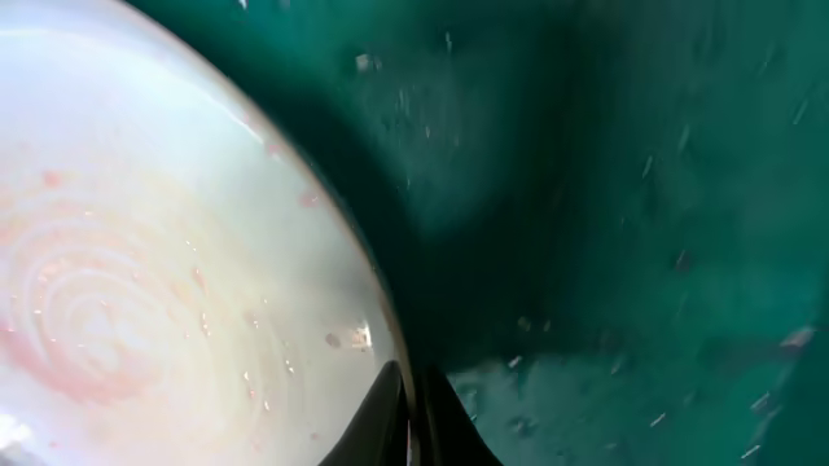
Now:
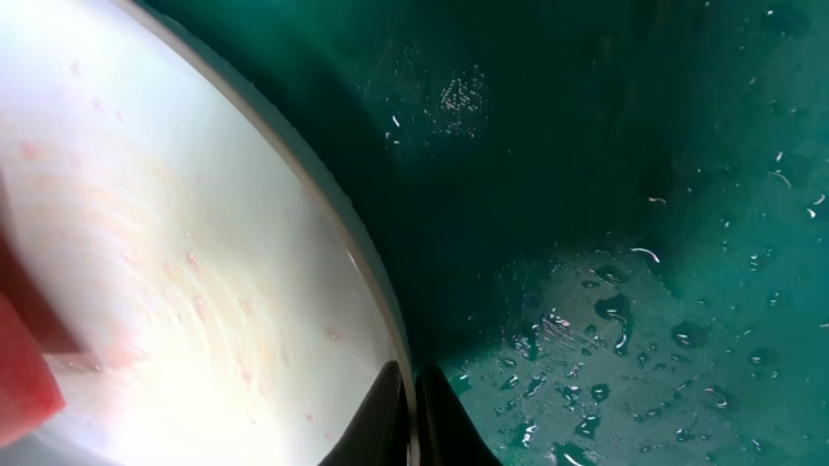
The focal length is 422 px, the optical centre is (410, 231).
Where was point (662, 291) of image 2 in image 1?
[510, 390]
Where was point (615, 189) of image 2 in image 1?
[495, 307]
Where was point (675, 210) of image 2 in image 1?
[532, 334]
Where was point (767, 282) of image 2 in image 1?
[582, 403]
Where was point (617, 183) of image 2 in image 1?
[497, 302]
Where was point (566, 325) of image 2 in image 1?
hidden
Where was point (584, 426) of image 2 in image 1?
out of view
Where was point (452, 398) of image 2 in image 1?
on the gripper
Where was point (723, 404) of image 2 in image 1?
out of view
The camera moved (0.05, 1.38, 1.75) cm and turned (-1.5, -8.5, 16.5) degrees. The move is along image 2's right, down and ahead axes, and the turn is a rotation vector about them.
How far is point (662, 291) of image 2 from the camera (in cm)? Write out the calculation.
In image 1: (510, 390)
Lens distortion: small
Without the rotation = (510, 390) rotated by (1.5, 8.5, -16.5) degrees = (619, 340)
Shift in y = 340 - 291 = 49 px
Pixels from centre = 340 - 231 = 109 px
Depth = (focal length × move down - pixels from centre × move ahead) / shift = (422 × 1.38 - 109 × 1.75) / 49 = (582.36 - 190.75) / 49 = 391.61 / 49 = 8.0 cm
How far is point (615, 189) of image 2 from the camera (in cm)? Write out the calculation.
In image 1: (495, 307)
Lens distortion: small
Without the rotation = (495, 307) rotated by (1.5, 8.5, -16.5) degrees = (579, 261)
Shift in y = 261 - 189 = 72 px
Pixels from centre = 261 - 231 = 30 px
Depth = (focal length × move down - pixels from centre × move ahead) / shift = (422 × 1.38 - 30 × 1.75) / 72 = (582.36 - 52.5) / 72 = 529.86 / 72 = 7.4 cm
